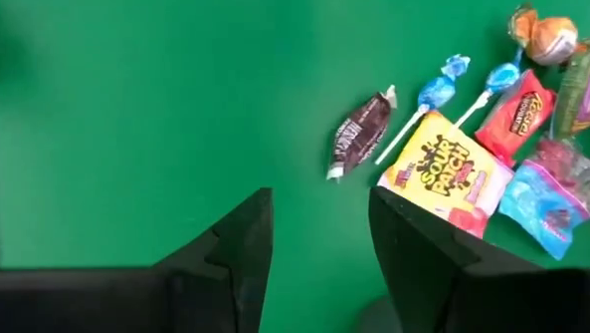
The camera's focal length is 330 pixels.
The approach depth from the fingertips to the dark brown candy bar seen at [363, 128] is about 11.1 cm.
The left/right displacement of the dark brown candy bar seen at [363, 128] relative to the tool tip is 3.8 cm right.
